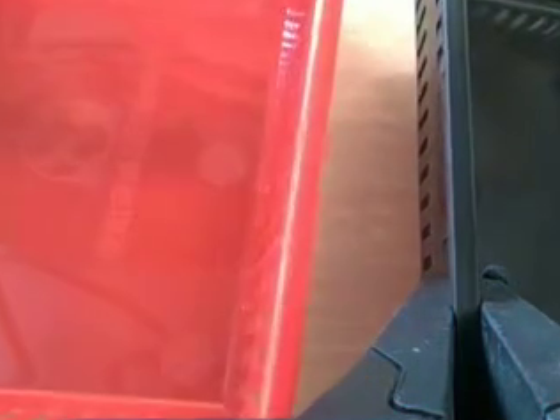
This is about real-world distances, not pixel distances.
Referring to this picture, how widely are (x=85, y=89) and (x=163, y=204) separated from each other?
0.138 ft

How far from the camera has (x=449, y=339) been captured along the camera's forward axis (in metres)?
0.075

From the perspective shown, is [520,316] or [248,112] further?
[248,112]

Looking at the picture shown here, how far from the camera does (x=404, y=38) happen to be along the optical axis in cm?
17.6

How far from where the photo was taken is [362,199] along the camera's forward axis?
16.5cm

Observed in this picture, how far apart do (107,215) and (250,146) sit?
4.3 centimetres

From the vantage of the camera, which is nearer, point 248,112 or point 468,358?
point 468,358

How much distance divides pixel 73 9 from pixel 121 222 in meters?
0.069

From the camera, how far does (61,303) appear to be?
16.2cm

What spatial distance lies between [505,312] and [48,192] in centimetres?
13.1

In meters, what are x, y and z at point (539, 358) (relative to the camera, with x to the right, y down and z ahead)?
(0.032, 0.018, 0.066)

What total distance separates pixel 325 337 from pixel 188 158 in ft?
0.211

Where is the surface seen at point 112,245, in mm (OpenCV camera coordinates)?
(-43, 9, 165)

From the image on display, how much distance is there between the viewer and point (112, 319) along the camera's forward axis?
0.527 ft

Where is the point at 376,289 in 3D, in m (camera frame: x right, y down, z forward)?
(0.027, 0.022, 0.157)

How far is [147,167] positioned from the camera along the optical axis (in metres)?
0.172

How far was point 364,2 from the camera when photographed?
17.9 cm

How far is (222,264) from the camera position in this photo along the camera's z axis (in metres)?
0.163

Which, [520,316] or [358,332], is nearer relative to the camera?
[520,316]

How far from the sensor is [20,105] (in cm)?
17.8

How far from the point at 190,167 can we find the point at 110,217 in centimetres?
2.5
